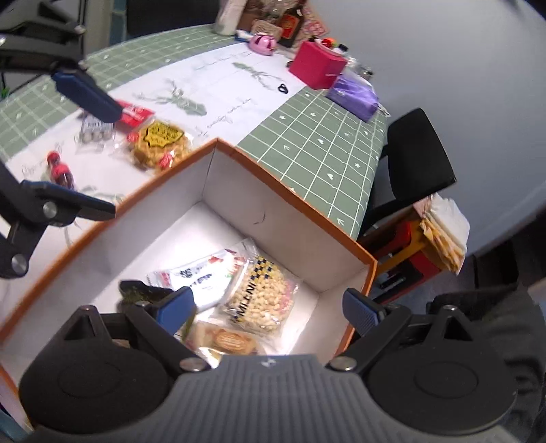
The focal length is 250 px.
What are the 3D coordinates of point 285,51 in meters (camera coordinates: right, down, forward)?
(0.063, -0.679, 0.800)

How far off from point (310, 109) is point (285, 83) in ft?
0.404

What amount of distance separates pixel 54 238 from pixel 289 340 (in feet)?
1.037

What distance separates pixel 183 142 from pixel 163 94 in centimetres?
18.3

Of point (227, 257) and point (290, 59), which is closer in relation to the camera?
point (227, 257)

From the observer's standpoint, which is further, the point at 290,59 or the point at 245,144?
the point at 290,59

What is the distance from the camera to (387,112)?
834 mm

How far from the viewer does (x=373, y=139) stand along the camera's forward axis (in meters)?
0.639

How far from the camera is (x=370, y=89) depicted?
632 millimetres

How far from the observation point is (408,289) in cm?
98.9

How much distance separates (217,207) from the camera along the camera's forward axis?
325 millimetres

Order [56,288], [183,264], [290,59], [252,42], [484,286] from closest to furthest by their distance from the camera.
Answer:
[56,288], [183,264], [252,42], [290,59], [484,286]

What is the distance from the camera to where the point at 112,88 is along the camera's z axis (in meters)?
0.390

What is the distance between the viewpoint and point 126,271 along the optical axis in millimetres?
255

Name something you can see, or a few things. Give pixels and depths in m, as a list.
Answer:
- white sachet (198,276): 0.284 m
- red pack (135,114): 0.340 m
- purple tissue pack (355,94): 0.635 m
- yellow snack pack (160,143): 0.328 m
- black chair (416,157): 0.585 m
- small red bottle (60,172): 0.243 m

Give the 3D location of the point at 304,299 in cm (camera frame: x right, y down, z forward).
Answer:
(4.5, 9.0, 31.9)

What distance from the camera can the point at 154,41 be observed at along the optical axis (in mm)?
545

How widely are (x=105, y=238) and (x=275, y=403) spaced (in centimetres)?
19.7
